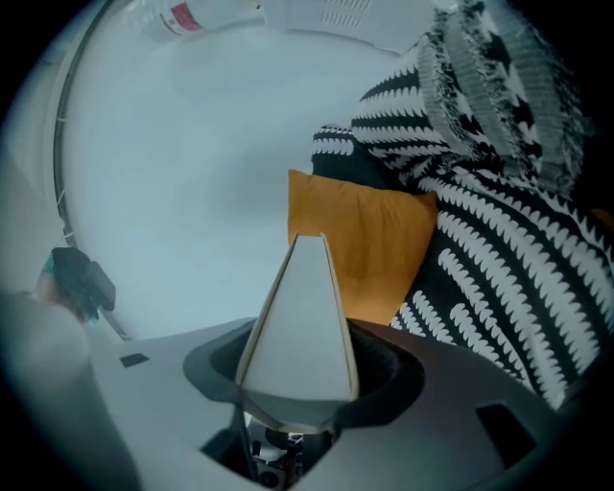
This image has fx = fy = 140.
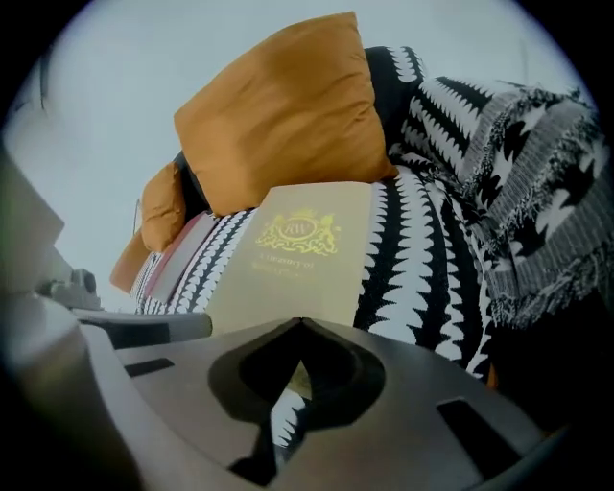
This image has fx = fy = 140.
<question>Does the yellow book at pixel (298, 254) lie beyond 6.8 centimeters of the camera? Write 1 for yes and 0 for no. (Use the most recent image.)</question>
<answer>1</answer>
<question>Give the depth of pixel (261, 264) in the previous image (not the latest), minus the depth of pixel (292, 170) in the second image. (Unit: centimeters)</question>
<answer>34.1</answer>
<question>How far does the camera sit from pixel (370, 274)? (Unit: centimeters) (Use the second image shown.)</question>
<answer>14.8</answer>
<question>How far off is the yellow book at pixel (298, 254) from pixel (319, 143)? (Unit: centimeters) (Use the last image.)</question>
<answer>18.8</answer>
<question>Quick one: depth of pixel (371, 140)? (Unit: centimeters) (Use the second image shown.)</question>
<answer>19.4</answer>
